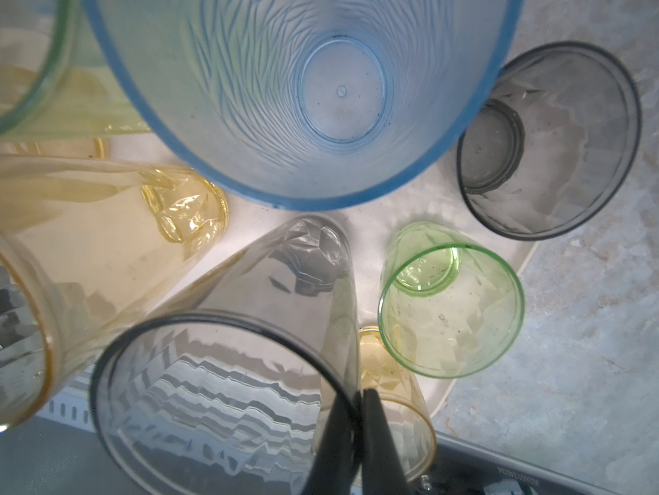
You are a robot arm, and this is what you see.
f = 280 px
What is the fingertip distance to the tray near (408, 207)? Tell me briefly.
From the end effector fingertips to the tray near (408, 207) it is 139 millimeters.
